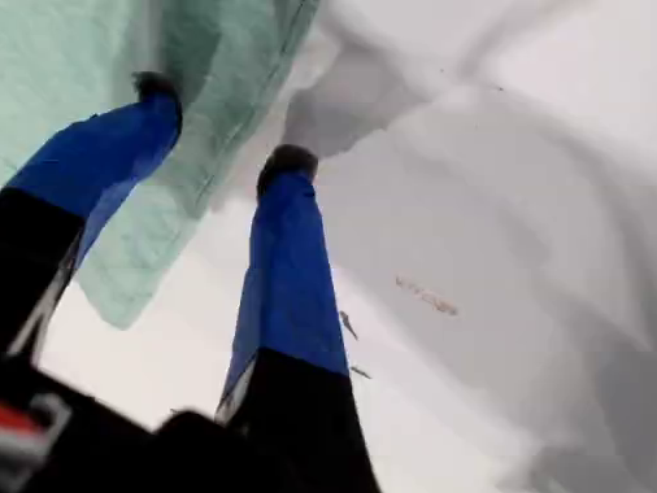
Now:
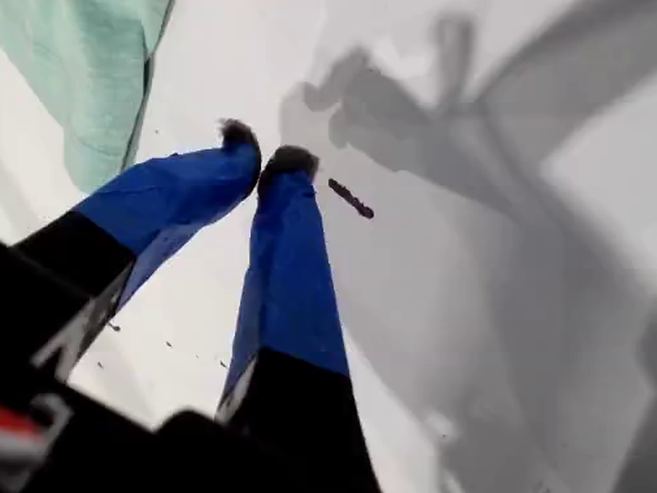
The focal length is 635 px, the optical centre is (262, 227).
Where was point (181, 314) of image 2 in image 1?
[216, 373]
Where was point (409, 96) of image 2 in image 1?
[513, 199]
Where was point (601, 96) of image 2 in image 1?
out of view
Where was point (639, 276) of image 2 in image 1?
out of view
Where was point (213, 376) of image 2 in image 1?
hidden
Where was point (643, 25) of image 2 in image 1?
out of view
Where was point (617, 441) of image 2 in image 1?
out of view
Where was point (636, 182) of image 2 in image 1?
out of view
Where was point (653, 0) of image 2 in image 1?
out of view
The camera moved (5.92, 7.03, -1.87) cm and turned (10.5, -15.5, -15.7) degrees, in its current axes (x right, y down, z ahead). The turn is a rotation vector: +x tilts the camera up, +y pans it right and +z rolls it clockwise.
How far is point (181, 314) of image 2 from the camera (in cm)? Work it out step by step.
In image 1: (216, 373)
Lens distortion: small
With the camera's turn undone = (216, 373) rotated by (-10.5, 15.5, 15.7) degrees = (332, 508)
Disparity in y = 508 - 314 = 194 px
Pixels from centre = 508 - 227 = 281 px
Depth = (focal length * move down - pixels from centre * move ahead) / disparity = (635 * 7.03 - 281 * (-1.87)) / 194 = (4464.05 - (-525.47)) / 194 = 4989.52 / 194 = 25.7 cm
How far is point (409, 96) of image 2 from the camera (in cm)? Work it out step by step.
In image 1: (513, 199)
Lens distortion: small
With the camera's turn undone = (513, 199) rotated by (-10.5, 15.5, 15.7) degrees = (728, 430)
Disparity in y = 430 - 96 = 334 px
Pixels from centre = 430 - 227 = 203 px
Depth = (focal length * move down - pixels from centre * move ahead) / disparity = (635 * 7.03 - 203 * (-1.87)) / 334 = (4464.05 - (-379.61)) / 334 = 4843.66 / 334 = 14.5 cm
